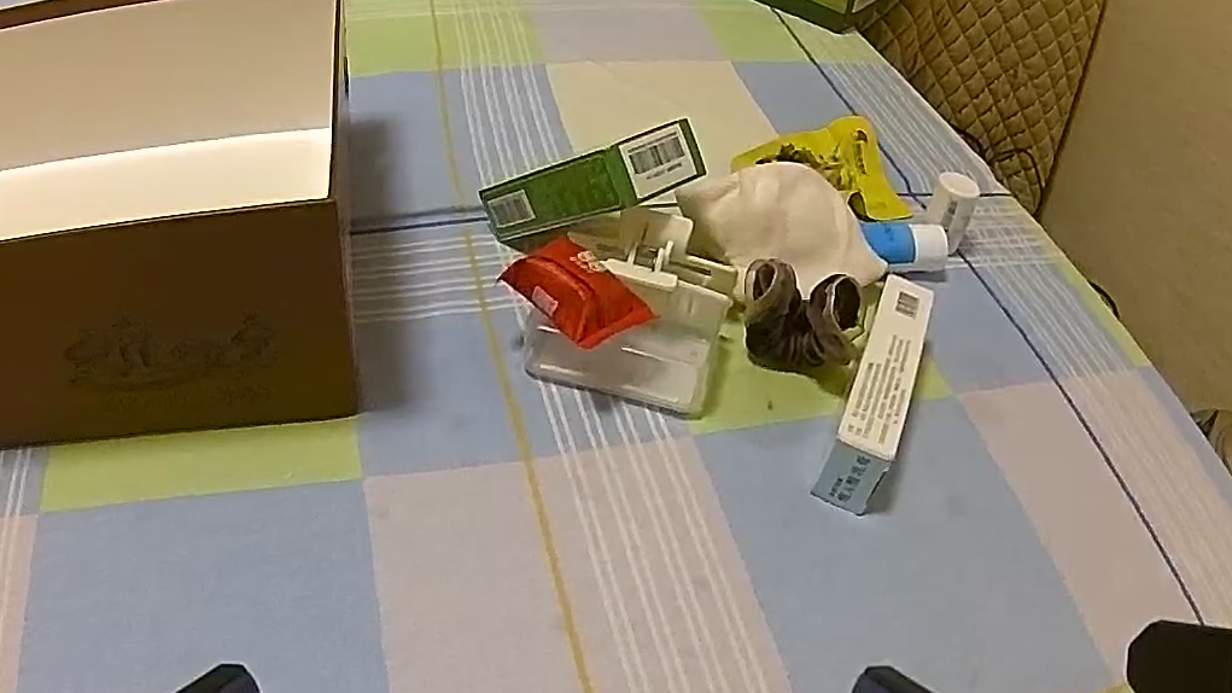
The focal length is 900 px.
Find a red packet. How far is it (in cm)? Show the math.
Position in the image: (576, 289)
Opposite edges: (528, 254), (620, 334)
Span in the image = sqrt((620 - 528)**2 + (334 - 254)**2) = 122 px
Actual span ~ 5.2 cm
Depth = focal length * actual span / span in the image = 900 * 5.2 / 122 = 38.4 cm
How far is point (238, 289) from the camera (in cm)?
31.2
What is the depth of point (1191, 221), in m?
0.804
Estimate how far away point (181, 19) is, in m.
0.431
